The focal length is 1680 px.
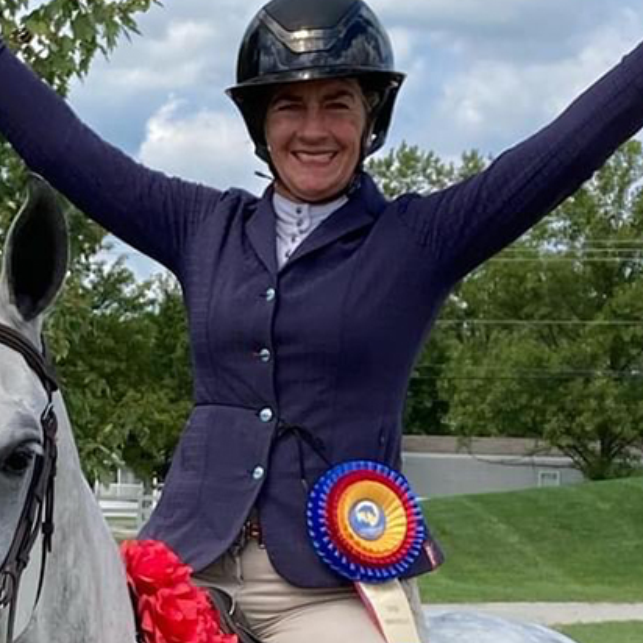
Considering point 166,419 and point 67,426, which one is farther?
point 166,419

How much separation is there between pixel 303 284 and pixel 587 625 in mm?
21549

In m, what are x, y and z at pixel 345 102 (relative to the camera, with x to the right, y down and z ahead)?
(0.05, -0.46, 3.63)

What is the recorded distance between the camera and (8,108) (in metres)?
3.61

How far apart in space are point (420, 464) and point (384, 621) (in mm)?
59222

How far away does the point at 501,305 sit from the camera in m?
54.6

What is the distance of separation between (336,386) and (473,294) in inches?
2057

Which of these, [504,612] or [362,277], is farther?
[504,612]

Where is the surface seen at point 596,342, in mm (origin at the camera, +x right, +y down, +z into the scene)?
(8158, 658, 50818)

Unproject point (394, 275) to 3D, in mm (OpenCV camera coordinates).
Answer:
(145, -91, 3424)

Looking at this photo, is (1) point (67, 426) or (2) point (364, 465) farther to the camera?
(2) point (364, 465)

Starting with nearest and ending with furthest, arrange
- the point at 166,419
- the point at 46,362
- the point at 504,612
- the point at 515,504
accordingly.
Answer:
the point at 46,362 < the point at 166,419 < the point at 504,612 < the point at 515,504

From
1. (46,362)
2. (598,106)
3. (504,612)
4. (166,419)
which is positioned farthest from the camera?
(504,612)

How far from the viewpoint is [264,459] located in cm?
335

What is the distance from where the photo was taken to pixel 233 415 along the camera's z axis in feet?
11.2

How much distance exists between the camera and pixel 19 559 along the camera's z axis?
2370mm

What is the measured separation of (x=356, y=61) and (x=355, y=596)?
3.60ft

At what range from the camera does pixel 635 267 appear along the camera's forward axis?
175 ft

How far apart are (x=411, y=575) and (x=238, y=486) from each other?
41 cm

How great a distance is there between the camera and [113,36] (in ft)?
17.7

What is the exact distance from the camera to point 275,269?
3484 millimetres

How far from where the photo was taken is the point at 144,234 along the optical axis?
3682 mm

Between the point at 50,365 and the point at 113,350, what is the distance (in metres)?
4.61
